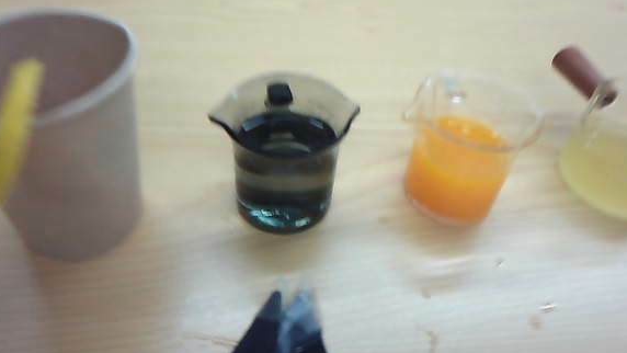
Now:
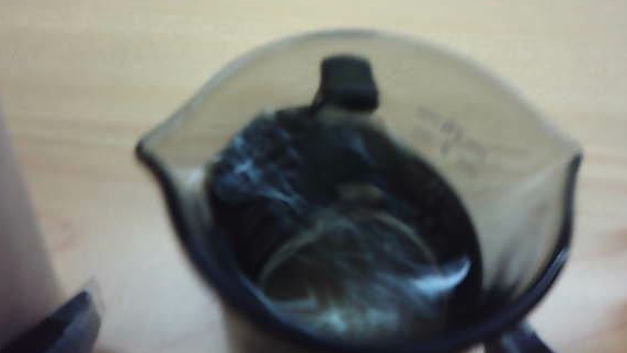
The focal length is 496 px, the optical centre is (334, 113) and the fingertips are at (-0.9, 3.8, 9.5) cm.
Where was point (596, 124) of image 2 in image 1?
[397, 105]
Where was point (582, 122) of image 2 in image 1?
[389, 104]
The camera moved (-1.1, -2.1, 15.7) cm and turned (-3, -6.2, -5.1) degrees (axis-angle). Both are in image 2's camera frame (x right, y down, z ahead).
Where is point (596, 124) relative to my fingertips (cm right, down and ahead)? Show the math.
In image 1: (397, 105)
Lens distortion: small
With the camera's turn undone = (397, 105) rotated by (3, 6.2, 5.1) degrees = (454, 87)
Shift in x = 454 - 596 = -142 px
Pixels from centre = 454 - 334 = 120 px
Depth = (focal length · move right - pixels from centre · move ahead) / shift = (496 · (-1.1) - 120 · 15.7) / (-142) = (-545.6 - 1884) / (-142) = -2429.6 / (-142) = 17.1 cm
Right of the camera = (x - centre x) · depth / focal length = (596 - 334) · 17.1 / 496 = 9.0 cm
Down from the camera = (y - centre y) · depth / focal length = (124 - 113) · 17.1 / 496 = 0.4 cm
Offset = (right, down, depth) - fingertips = (9.0, 0.4, 17.1) - (-0.9, 3.8, 9.5) = (9.9, -3.4, 7.6) cm
Would the fingertips close on that exact spot? no
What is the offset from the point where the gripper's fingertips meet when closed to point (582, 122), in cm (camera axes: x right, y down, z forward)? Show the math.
In image 1: (389, 104)
Lens distortion: small
With the camera's turn undone = (389, 104) rotated by (3, 6.2, 5.1) degrees = (446, 85)
Shift in x = 446 - 582 = -136 px
Pixels from centre = 446 - 334 = 112 px
Depth = (focal length · move right - pixels from centre · move ahead) / shift = (496 · (-1.1) - 112 · 15.7) / (-136) = (-545.6 - 1758.4) / (-136) = -2304 / (-136) = 16.9 cm
Right of the camera = (x - centre x) · depth / focal length = (582 - 334) · 16.9 / 496 = 8.4 cm
Down from the camera = (y - centre y) · depth / focal length = (122 - 113) · 16.9 / 496 = 0.3 cm
Offset = (right, down, depth) - fingertips = (8.4, 0.3, 16.9) - (-0.9, 3.8, 9.5) = (9.3, -3.5, 7.4) cm
Would the fingertips close on that exact spot? no
